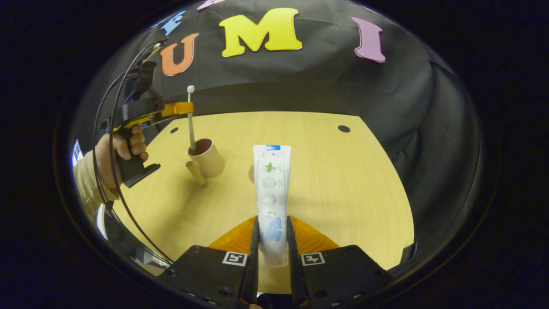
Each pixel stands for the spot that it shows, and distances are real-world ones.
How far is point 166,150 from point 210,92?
1.279 feet

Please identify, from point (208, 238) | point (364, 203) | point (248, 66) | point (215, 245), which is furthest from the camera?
point (248, 66)

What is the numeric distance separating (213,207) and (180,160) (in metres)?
0.266

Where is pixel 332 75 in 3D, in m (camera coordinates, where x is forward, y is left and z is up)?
(0.444, -0.238, 0.393)

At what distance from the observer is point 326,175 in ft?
1.160

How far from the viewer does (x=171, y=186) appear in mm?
336

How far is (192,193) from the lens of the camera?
0.323m

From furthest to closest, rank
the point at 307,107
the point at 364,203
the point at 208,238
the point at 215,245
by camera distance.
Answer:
the point at 307,107 → the point at 364,203 → the point at 208,238 → the point at 215,245

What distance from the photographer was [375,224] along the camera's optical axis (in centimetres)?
22.8

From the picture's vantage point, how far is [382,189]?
29.6 cm

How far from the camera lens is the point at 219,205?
300 millimetres

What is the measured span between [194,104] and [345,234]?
0.906 meters

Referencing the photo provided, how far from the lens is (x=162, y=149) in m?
0.476

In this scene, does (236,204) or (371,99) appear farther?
(371,99)

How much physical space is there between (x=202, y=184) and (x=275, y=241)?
1.027 feet

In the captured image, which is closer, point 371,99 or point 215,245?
point 215,245

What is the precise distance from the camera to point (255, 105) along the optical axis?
624 millimetres

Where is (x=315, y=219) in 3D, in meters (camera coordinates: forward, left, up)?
(0.266, -0.088, -0.154)

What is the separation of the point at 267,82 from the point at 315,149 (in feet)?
1.292

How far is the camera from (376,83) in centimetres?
39.9

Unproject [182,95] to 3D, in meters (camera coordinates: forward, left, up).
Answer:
(0.565, 0.522, 0.401)

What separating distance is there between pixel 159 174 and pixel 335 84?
2.696 ft

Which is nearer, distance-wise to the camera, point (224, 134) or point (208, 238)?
point (208, 238)
